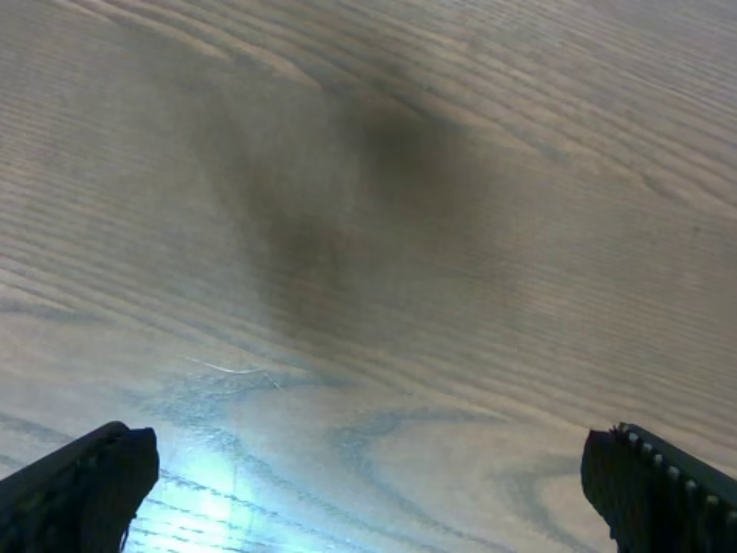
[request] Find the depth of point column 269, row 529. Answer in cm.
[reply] Close to 28 centimeters.
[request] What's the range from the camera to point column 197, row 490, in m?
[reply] Its depth is about 0.28 meters.
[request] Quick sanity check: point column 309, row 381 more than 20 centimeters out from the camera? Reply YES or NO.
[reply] YES
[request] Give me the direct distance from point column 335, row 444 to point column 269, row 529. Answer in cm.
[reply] Best guess: 6 centimeters.
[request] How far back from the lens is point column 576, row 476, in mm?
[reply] It's roughly 312 millimeters from the lens.
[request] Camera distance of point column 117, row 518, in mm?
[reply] The depth is 91 millimeters.
